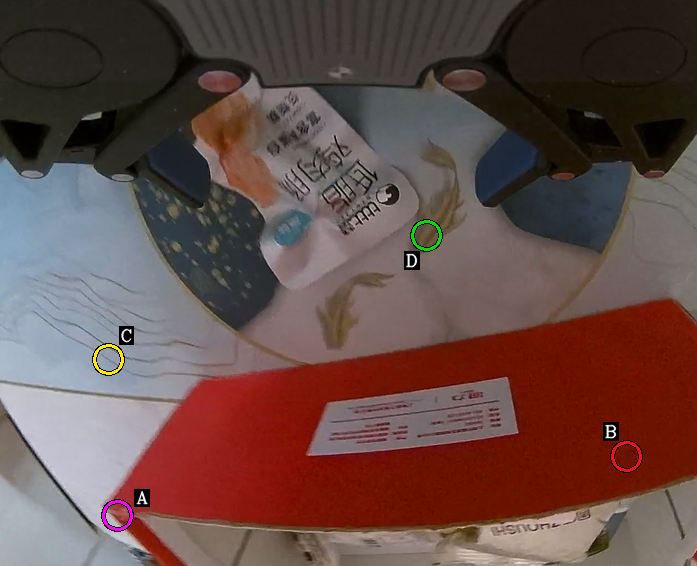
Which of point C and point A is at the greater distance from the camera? point C
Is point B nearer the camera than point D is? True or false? True.
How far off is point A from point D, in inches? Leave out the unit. 7.7
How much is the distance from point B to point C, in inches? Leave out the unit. 11.9
